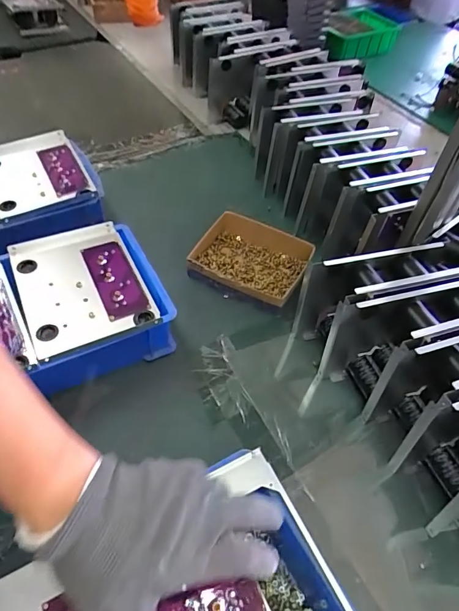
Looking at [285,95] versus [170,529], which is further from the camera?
[285,95]

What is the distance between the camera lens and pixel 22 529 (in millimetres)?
265

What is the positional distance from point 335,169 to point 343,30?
0.812m

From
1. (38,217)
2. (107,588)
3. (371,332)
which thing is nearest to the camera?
(107,588)

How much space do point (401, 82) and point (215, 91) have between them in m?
0.975

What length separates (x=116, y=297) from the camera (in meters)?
0.538

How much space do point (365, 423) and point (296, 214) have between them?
39.0cm

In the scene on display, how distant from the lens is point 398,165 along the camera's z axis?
687 millimetres

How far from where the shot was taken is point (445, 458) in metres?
0.480

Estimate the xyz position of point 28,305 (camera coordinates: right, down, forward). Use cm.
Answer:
(-24.9, 0.0, 52.2)

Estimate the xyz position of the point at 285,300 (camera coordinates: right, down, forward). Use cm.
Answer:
(8.3, -0.8, 62.5)

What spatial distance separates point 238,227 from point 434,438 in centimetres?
43.8

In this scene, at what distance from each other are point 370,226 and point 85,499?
0.490 meters

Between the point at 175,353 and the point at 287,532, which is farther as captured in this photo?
the point at 175,353

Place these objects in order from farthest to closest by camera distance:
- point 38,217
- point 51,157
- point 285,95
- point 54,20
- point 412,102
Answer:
point 54,20
point 412,102
point 285,95
point 51,157
point 38,217

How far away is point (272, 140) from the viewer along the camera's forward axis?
2.515 ft

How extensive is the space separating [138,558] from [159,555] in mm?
13

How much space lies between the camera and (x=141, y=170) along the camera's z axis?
2.887ft

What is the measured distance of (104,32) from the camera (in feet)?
4.286

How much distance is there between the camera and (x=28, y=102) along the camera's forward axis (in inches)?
42.44

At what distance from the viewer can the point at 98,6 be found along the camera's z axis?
52.46 inches

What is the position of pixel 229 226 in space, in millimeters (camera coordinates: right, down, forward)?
(-1, -136, 732)
